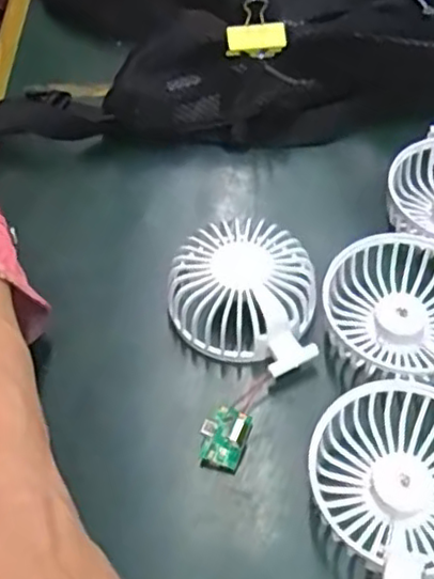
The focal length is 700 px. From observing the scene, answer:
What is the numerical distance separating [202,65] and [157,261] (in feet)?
0.502

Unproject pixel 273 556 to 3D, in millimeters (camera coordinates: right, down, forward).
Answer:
(27, 126, 347)

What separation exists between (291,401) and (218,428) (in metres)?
0.047

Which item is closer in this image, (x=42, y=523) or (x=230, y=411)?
(x=42, y=523)

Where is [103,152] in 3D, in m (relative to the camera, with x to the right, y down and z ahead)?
(-0.083, -0.100, 0.504)

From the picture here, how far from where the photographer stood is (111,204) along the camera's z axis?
47.4cm

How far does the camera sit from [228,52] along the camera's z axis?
49.3 centimetres

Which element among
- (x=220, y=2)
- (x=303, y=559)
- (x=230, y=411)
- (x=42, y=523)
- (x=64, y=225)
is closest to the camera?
(x=42, y=523)

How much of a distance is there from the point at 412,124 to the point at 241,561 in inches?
12.36

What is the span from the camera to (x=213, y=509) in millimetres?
363

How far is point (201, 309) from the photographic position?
0.403 meters

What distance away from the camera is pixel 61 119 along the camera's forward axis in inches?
19.36

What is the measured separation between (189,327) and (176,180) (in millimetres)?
124

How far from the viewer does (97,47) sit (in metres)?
0.594

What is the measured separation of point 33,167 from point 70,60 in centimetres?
16.2

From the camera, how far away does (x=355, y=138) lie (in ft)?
1.646

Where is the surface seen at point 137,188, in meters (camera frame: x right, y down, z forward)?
(-0.054, -0.069, 0.475)

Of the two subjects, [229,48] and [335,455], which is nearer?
[335,455]

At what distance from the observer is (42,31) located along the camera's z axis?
2.072ft

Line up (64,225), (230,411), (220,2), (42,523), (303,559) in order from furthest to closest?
1. (220,2)
2. (64,225)
3. (230,411)
4. (303,559)
5. (42,523)

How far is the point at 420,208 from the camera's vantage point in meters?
0.447

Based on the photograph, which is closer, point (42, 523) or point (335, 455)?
point (42, 523)

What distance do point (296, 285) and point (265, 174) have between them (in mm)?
123
